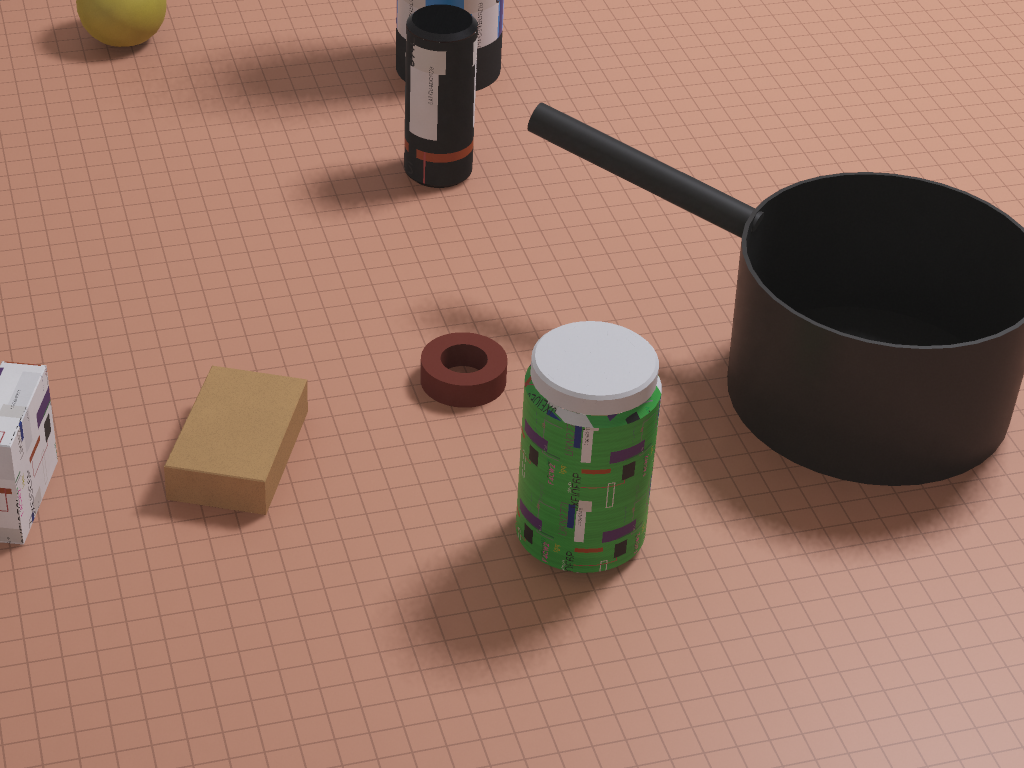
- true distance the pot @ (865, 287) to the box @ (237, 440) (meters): 0.5
